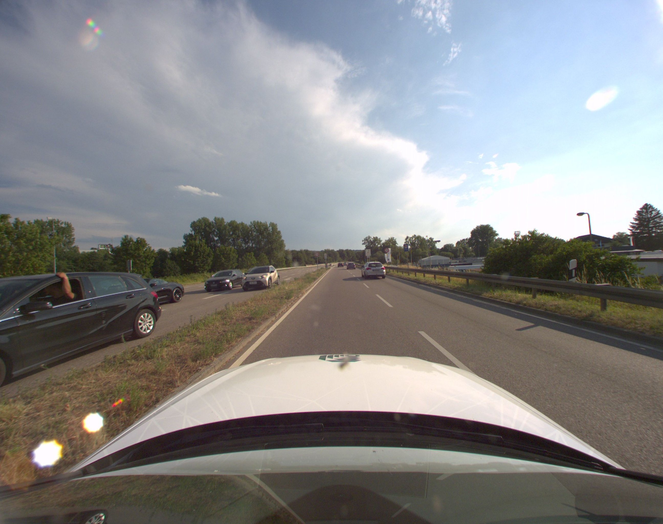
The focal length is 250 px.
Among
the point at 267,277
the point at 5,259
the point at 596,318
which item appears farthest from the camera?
the point at 5,259

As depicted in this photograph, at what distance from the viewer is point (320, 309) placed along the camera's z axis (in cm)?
809

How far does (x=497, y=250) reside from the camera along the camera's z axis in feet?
45.0

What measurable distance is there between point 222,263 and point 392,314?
69.9 metres

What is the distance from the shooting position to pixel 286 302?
353 inches

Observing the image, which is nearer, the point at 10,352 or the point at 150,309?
the point at 10,352

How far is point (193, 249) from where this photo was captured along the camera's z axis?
55.6 metres

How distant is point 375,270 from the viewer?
20.5 metres

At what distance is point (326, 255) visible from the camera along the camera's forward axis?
59.5 meters

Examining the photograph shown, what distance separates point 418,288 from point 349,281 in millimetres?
7333

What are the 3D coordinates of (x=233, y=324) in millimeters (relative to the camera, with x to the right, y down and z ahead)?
(-2376, 1462, 5722)

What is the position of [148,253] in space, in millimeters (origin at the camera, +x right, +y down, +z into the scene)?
(-31881, -1094, 42254)

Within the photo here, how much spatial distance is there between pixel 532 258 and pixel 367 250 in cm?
4841

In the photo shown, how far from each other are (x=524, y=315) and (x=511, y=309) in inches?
32.3

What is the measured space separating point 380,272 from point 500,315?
13.9m

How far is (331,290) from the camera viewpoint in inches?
533

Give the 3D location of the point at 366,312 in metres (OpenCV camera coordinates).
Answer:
(0.92, 1.55, 7.46)

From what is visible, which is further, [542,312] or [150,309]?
[542,312]

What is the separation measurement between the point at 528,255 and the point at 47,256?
145 feet

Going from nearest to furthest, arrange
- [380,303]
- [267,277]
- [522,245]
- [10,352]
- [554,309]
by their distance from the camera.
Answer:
[10,352], [554,309], [380,303], [522,245], [267,277]

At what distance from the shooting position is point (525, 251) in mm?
11369

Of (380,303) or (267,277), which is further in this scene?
(267,277)

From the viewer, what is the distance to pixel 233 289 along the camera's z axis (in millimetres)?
18024
